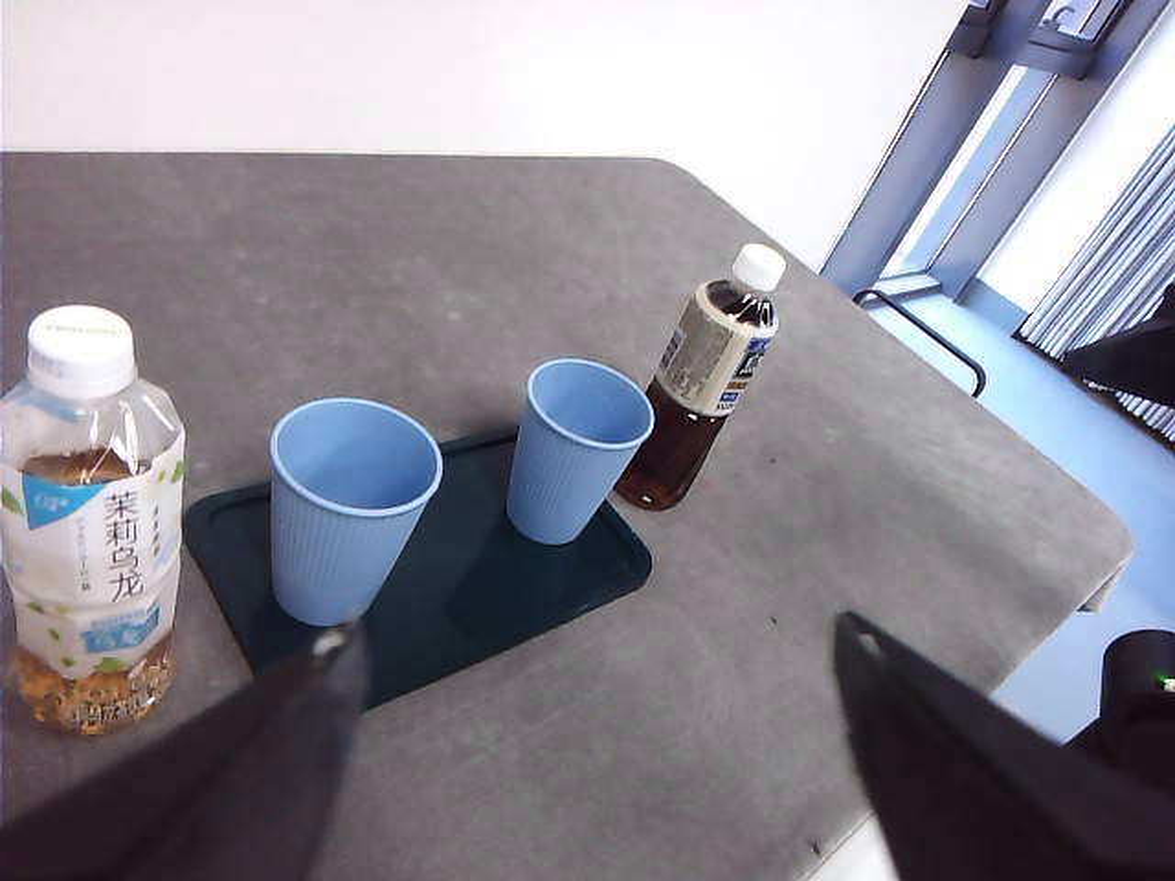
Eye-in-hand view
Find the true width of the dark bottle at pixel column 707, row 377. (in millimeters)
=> 63 mm
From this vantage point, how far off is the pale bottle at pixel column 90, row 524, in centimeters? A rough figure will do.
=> 30 cm
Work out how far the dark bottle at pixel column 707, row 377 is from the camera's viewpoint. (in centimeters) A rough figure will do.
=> 56 cm
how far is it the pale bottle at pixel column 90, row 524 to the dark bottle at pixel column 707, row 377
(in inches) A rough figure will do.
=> 14 in
